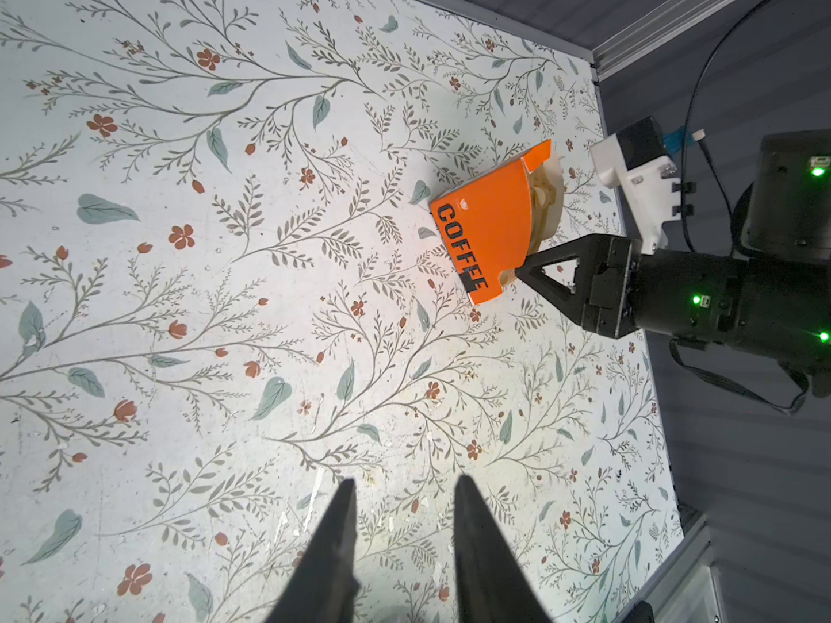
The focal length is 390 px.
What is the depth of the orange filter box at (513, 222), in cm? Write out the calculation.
Real size ≈ 11.5 cm
Edges: (450, 256), (560, 198)
Size in pixels = √((560 − 450)² + (256 − 198)²) = 124 px
Distance = focal length × real size ÷ size in pixels = 390 × 11.5 ÷ 124 = 36.2 cm
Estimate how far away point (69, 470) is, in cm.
22.4
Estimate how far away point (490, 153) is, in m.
0.463
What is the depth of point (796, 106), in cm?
49.7
